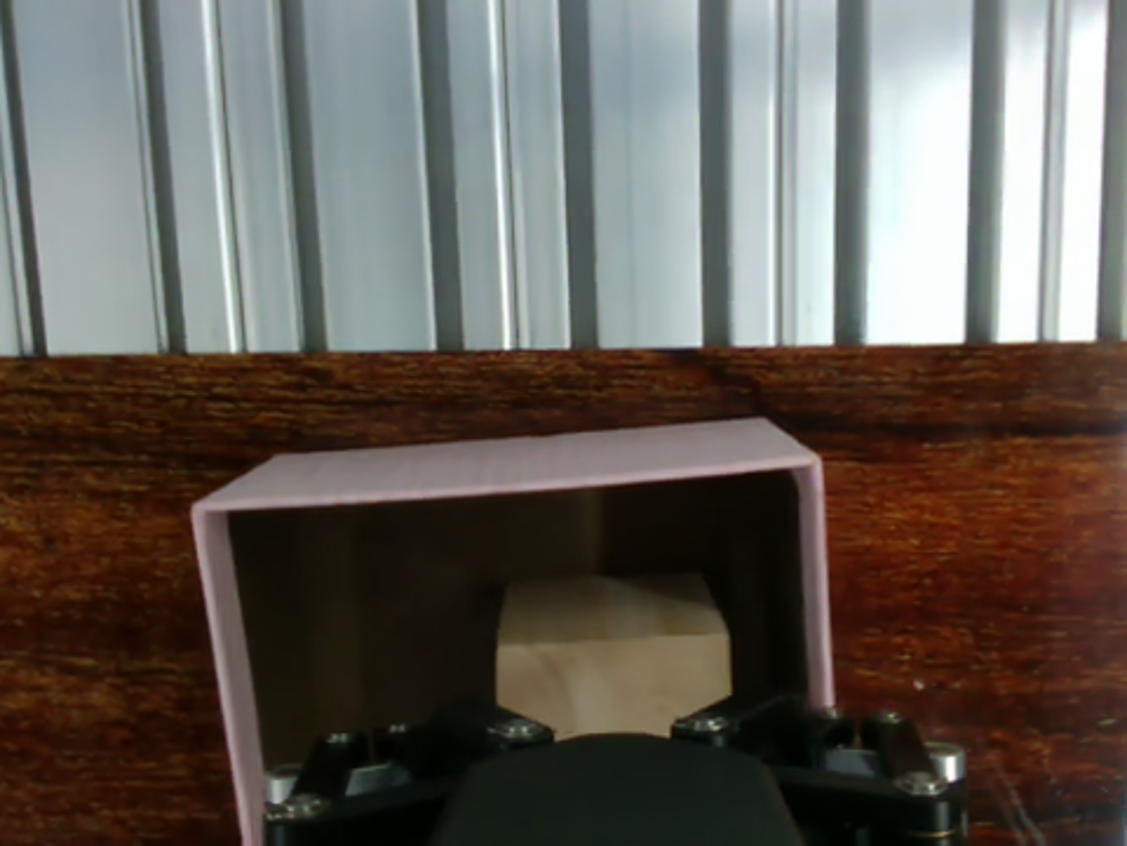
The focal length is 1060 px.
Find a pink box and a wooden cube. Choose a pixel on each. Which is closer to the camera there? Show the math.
Pink box: pixel (367, 544), depth ~ 32.0 cm
Wooden cube: pixel (613, 645), depth ~ 26.5 cm
Comparison: 26.5 < 32.0
Closer to the camera: wooden cube
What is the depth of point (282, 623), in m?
0.32
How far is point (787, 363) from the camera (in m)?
0.32
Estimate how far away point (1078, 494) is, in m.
0.33
